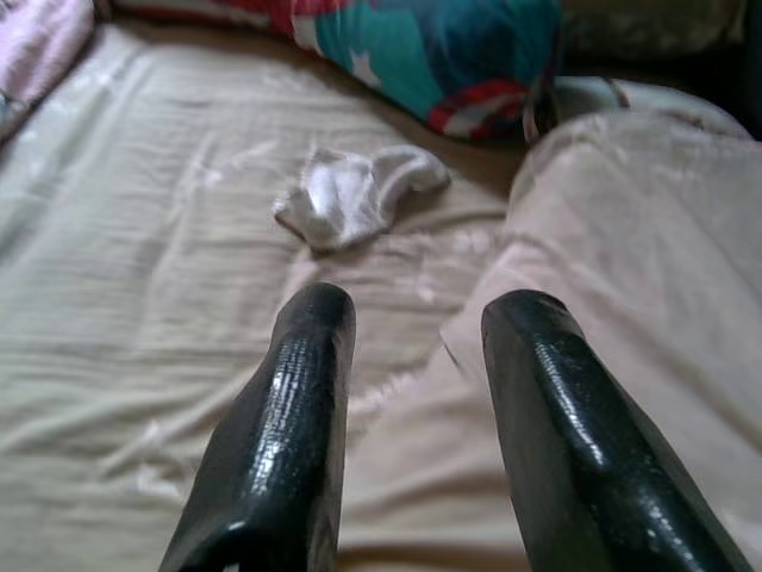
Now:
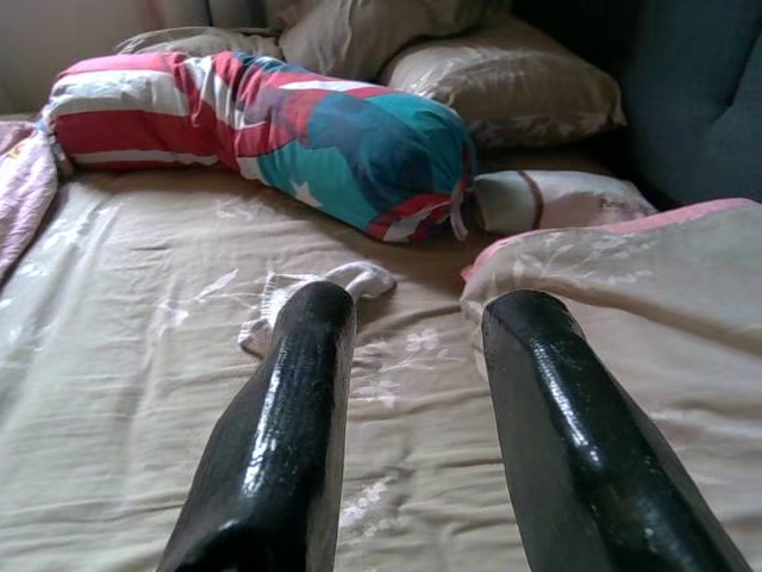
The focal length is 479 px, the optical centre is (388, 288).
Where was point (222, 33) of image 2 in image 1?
out of view
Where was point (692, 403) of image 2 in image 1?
out of view
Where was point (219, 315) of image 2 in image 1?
[254, 182]
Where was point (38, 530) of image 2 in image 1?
[48, 361]
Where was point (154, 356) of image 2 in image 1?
[181, 213]
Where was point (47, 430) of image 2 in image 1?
[63, 267]
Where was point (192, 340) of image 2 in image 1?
[223, 202]
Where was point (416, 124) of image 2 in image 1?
out of view
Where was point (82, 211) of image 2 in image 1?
[118, 56]
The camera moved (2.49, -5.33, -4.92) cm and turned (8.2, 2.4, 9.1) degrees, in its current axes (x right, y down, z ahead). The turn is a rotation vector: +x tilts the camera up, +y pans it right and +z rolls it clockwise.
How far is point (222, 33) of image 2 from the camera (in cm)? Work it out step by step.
In image 1: out of view, so can't triangulate
Estimated depth ~ 105.3 cm
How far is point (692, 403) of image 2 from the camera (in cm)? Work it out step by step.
In image 1: out of view, so can't triangulate
Estimated depth ~ 36.7 cm
